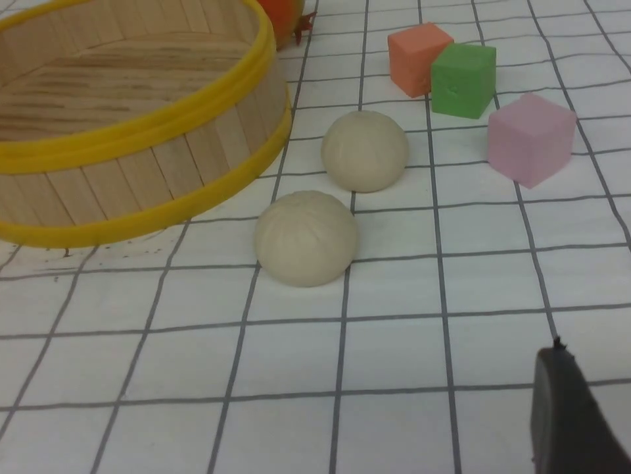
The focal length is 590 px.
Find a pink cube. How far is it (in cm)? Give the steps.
Location: (530, 126)
Edges: (488, 122), (570, 158)
Span in pixels = √((570 - 488)² + (158 - 122)²) = 90 px
Physical span ≈ 5.1 cm
Distance from the camera = focal length · physical span / span in pixels = 590 · 5.1 / 90 = 33.4 cm
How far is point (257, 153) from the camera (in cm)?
36.6
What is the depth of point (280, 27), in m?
0.45
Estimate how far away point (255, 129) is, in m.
0.36
